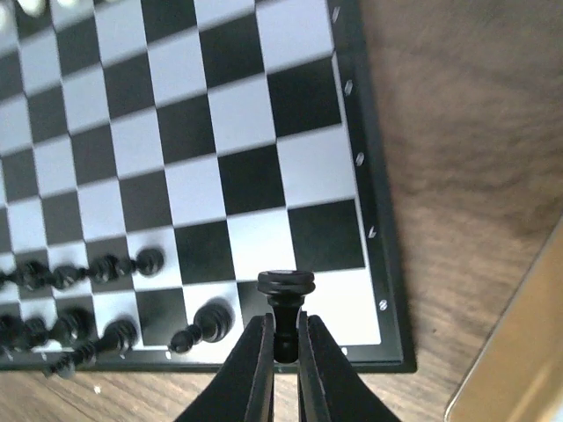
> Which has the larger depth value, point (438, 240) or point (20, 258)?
point (20, 258)
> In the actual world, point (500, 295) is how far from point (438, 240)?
around 1.3 inches
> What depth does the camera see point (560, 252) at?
around 5.4 inches
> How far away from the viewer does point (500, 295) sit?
around 5.8 inches
